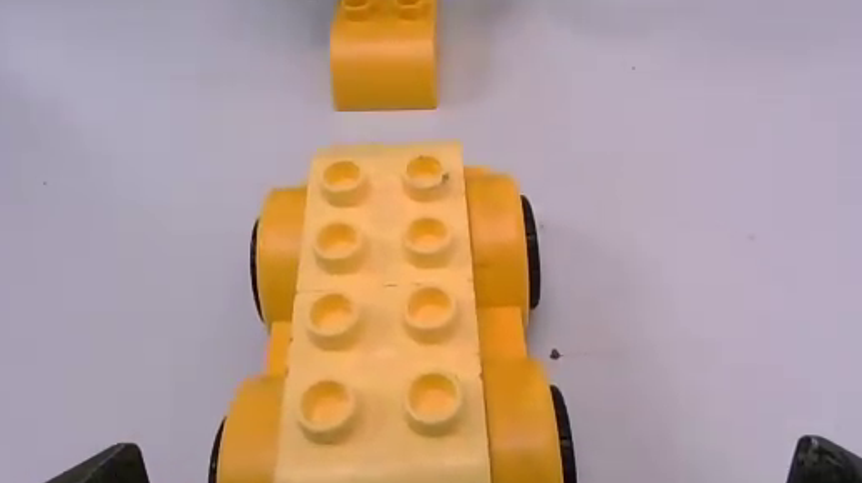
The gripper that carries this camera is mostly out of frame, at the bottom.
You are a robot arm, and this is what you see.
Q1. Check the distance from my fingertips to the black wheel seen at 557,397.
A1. roughly 2.9 centimeters

